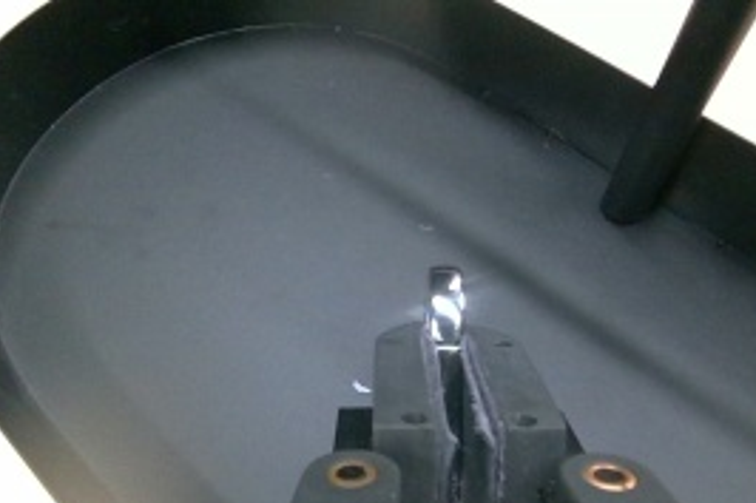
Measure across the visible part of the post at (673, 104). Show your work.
Physical span ≈ 1.2 cm
Edge pixels: (651, 93), (700, 117)
Span in pixels = √((700 − 651)² + (117 − 93)²) = 55 px
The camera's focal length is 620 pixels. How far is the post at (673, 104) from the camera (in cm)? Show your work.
Distance = focal length × physical span / span in pixels = 620 × 1.2 / 55 = 13.5 cm
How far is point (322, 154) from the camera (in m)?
0.179
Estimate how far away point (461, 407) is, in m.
0.096
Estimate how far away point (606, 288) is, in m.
0.157
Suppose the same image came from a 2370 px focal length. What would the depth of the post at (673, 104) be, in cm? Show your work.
Distance = focal length × physical span / span in pixels = 2370 × 1.2 / 55 = 51.7 cm
